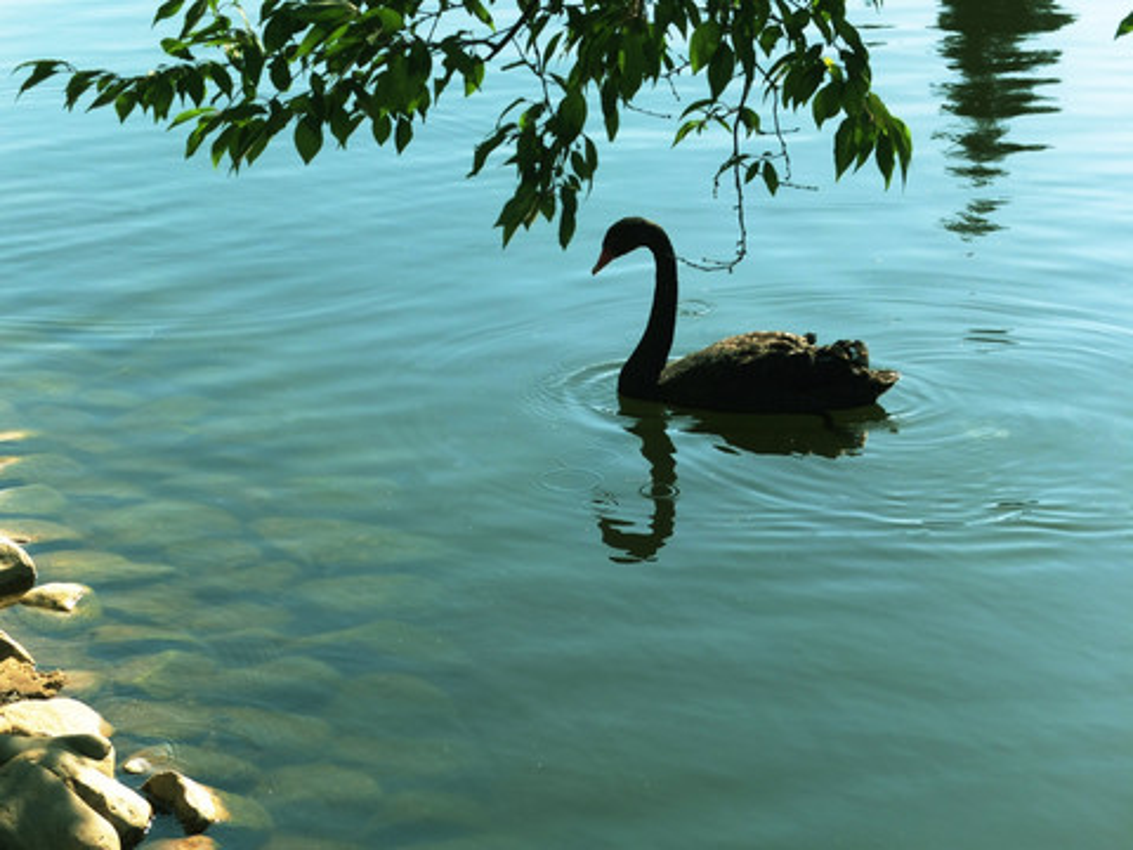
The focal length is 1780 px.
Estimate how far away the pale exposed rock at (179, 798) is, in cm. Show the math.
Opposite edges: (150, 776), (219, 824)
True size ≈ 29.6 cm
Size in pixels = sqrt((219 - 150)^2 + (824 - 776)^2) = 84 px
Depth = focal length * true size / size in pixels = 1780 * 29.6 / 84 = 627.2 cm
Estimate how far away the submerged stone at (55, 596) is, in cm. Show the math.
Opposite edges: (19, 602), (91, 591)
True size ≈ 32.9 cm
Size in pixels = sqrt((91 - 19)^2 + (602 - 591)^2) = 73 px
Depth = focal length * true size / size in pixels = 1780 * 32.9 / 73 = 802.2 cm
